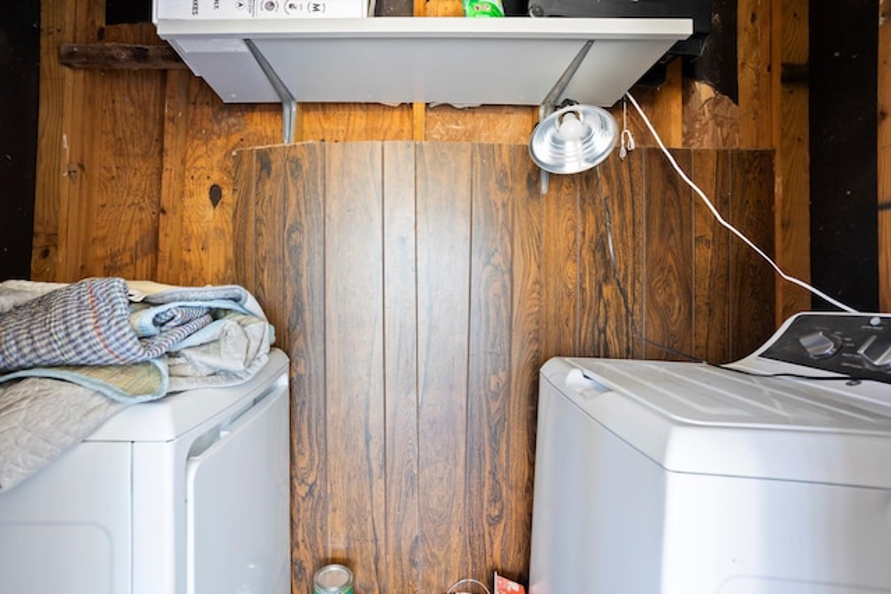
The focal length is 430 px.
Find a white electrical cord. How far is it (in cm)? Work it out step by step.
Position in the image: (726, 223)
Opposite edges: (625, 95), (856, 312)
Apparent size = sqrt((856 - 625)^2 + (312 - 95)^2) = 317 px
True size ≈ 65.8 cm
Depth = focal length * true size / apparent size = 430 * 65.8 / 317 = 89.3 cm
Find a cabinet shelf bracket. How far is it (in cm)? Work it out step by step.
Position in the image: (560, 91)
Opposite edges: (542, 192), (589, 39)
Apparent size = sqrt((589 - 542)^2 + (192 - 39)^2) = 160 px
True size ≈ 35.1 cm
Depth = focal length * true size / apparent size = 430 * 35.1 / 160 = 94.3 cm
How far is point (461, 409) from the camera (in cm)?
89.6
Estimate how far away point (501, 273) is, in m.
0.90
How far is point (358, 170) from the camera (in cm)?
88.9
